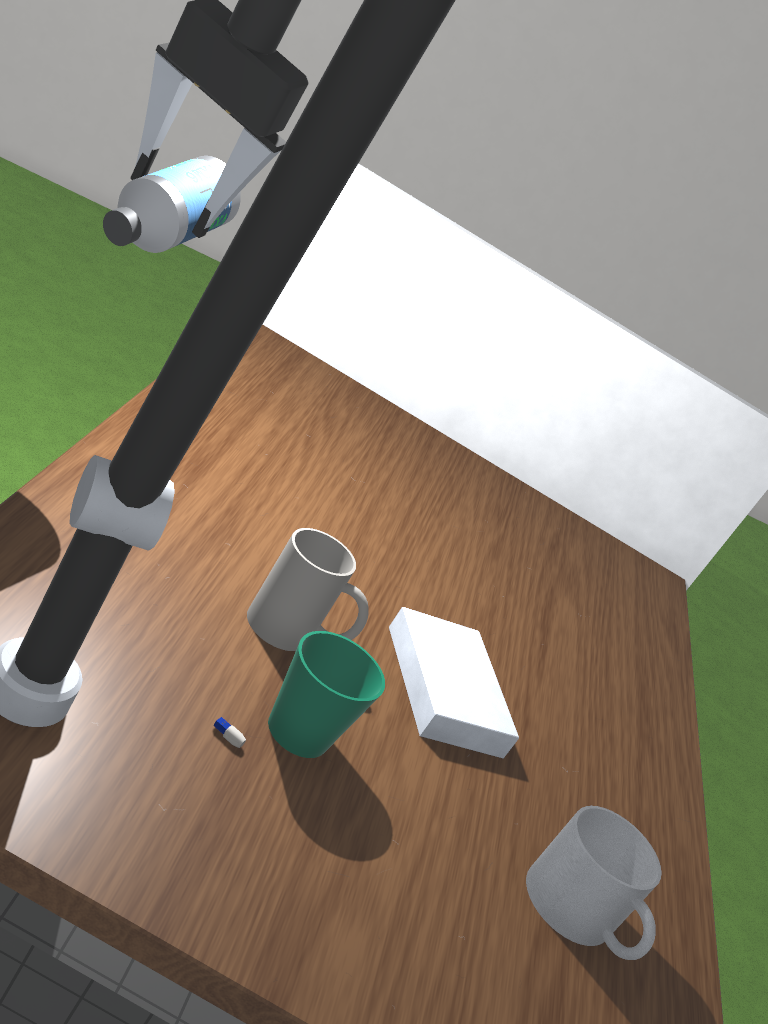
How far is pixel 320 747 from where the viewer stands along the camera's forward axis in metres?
1.021

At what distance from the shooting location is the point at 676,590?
1748mm

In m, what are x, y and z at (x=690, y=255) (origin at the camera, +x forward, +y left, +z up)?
(3.945, -1.021, 0.854)

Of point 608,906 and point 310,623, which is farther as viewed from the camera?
point 310,623

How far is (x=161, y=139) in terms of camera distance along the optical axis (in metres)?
1.014

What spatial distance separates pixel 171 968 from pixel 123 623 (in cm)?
33.2

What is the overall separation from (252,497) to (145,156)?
0.436 m

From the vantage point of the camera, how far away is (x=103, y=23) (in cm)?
344.2

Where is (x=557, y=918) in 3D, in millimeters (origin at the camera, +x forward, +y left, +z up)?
(1007, -147, -345)

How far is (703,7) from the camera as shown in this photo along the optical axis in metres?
3.534

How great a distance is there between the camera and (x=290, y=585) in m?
1.105

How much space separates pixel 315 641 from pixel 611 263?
124.42 inches

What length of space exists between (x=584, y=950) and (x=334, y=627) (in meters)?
0.395

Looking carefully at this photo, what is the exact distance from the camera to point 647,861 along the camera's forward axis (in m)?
1.038

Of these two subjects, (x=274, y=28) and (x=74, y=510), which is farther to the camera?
(x=274, y=28)

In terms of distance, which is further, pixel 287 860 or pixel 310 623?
pixel 310 623

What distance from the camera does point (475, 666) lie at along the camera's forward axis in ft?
4.027
